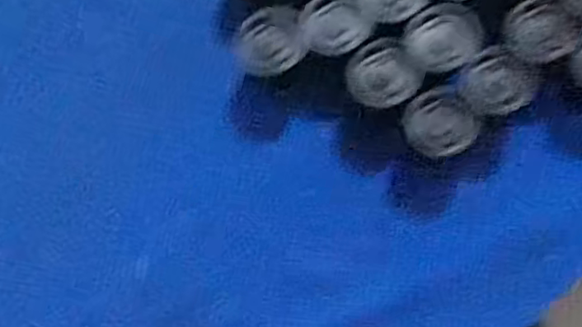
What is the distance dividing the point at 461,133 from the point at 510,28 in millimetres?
64

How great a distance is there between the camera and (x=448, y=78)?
323 millimetres

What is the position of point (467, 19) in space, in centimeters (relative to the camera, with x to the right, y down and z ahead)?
(9.3, -7.5, 33.1)

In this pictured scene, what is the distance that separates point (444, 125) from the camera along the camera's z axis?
1.040 feet

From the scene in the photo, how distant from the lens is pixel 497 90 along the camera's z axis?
1.051ft

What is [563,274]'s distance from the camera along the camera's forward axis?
1.081 feet

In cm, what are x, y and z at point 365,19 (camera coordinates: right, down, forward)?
(4.0, -7.6, 33.6)

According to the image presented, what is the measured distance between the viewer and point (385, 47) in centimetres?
33.1

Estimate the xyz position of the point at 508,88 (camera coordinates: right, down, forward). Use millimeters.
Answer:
(112, -38, 320)

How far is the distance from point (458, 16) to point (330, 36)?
0.068 metres

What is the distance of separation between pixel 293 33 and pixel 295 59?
0.046ft

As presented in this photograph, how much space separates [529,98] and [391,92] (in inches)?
2.76

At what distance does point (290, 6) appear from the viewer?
13.41 inches

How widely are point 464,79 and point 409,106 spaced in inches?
1.25

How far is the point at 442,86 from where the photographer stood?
0.322 m

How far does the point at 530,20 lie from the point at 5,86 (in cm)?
29.3

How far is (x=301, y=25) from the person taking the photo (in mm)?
338

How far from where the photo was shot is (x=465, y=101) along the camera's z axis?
319 millimetres
